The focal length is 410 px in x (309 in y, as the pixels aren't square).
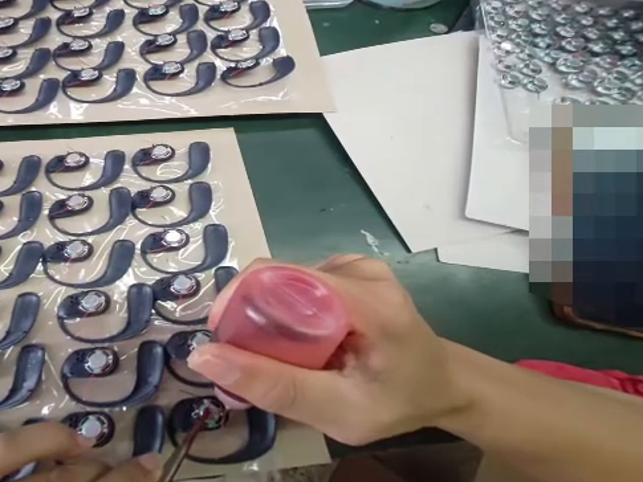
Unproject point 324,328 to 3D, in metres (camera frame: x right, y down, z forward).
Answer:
(-0.001, 0.035, 0.153)

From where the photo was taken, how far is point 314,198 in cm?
29.5

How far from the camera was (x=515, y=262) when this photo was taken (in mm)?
338

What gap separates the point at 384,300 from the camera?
0.17 m

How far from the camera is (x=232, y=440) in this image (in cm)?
23.3

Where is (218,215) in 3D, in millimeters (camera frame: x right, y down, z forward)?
(-62, -19, 264)

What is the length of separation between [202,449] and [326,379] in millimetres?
110

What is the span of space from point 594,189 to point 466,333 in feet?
0.50

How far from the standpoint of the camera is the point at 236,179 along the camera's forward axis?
0.28m

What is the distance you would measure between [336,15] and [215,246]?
0.30m

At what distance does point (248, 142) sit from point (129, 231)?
0.395 feet

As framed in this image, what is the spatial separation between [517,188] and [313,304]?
0.23 metres

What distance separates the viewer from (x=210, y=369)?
0.15 m

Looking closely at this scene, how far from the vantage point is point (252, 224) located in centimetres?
27.3

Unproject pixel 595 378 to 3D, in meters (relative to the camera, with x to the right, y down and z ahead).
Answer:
(0.127, 0.085, 0.310)

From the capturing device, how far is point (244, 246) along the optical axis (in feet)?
0.87

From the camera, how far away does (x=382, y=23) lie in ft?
1.21
